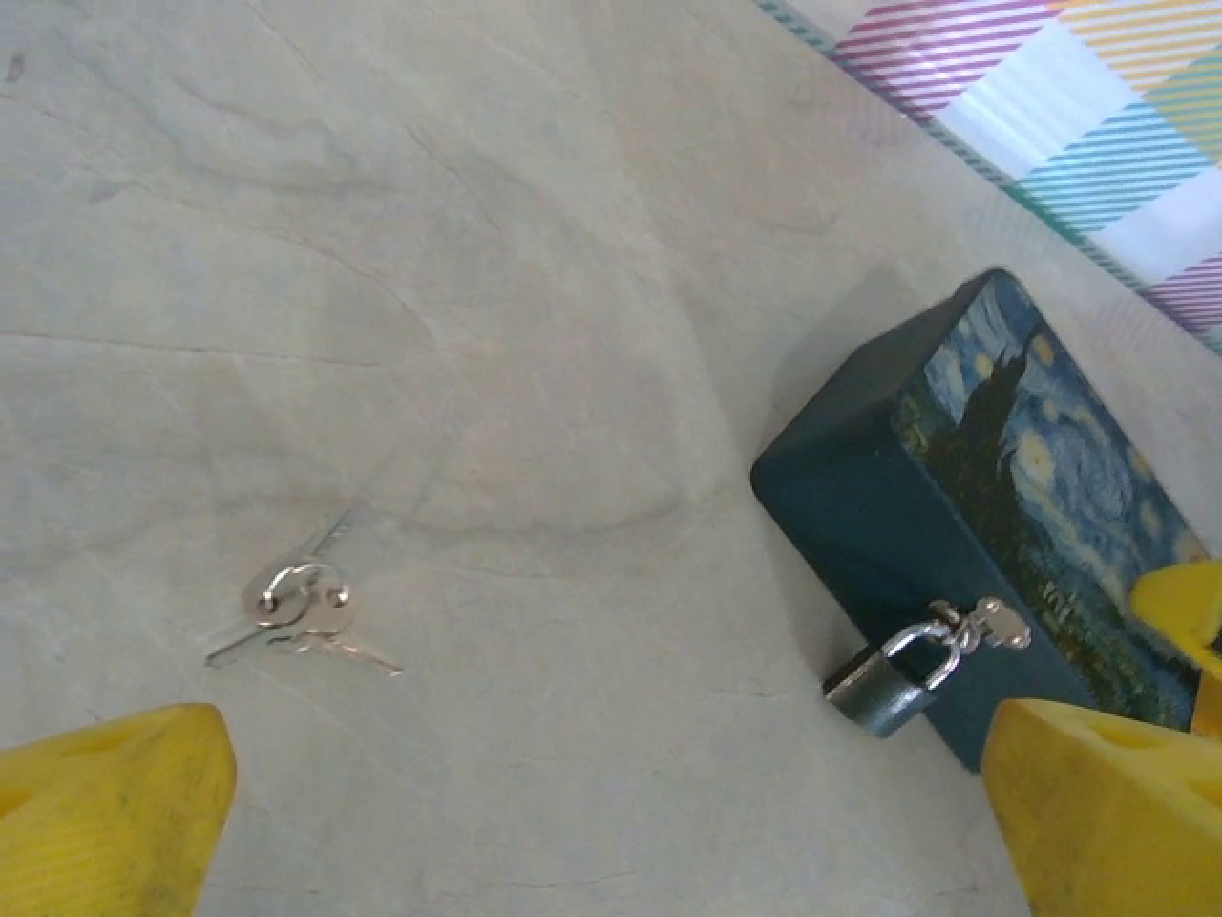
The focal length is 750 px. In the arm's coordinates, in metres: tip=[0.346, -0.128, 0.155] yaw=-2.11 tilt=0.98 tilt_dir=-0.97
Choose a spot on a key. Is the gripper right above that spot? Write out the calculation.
Key: pixel (306, 621)
Where the gripper would land: (334, 764)
Gap right in the image ~ -0.013 m
Gap up in the image ~ 0.037 m
Image right, in the arm's axes = (cos(yaw), sin(yaw)) = (cos(-2.11), sin(-2.11)) = (-0.513, -0.858)
Image up, in the arm's axes = (-sin(yaw), cos(yaw)) = (0.858, -0.513)
Move = gap right * image right + gap up * image up = -0.013 * (-0.513, -0.858) + 0.037 * (0.858, -0.513) = (0.038, -0.008) m
Goal = tip + move = (0.346, -0.128) + (0.038, -0.008) = (0.384, -0.136) m
Distance to move = sqrt(0.038**2 + (-0.008)**2) = 0.039 m
Lined up (within 0.02 m)? 0.039 >= 0.02, so no
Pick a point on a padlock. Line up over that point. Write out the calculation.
Padlock: pixel (883, 679)
Where the gripper would land: (334, 764)
Gap right in the image ~ 0.184 m
Gap up in the image ~ 0.029 m
Image right, in the arm's axes = (cos(yaw), sin(yaw)) = (cos(-2.11), sin(-2.11)) = (-0.513, -0.858)
Image up, in the arm's axes = (-sin(yaw), cos(yaw)) = (0.858, -0.513)
Move = gap right * image right + gap up * image up = 0.184 * (-0.513, -0.858) + 0.029 * (0.858, -0.513) = (-0.070, -0.173) m
Goal = tip + move = (0.346, -0.128) + (-0.070, -0.173) = (0.276, -0.301) m
Distance to move = sqrt((-0.070)**2 + (-0.173)**2) = 0.187 m
Lined up already (within 0.02 m)? 0.187 >= 0.02, so no
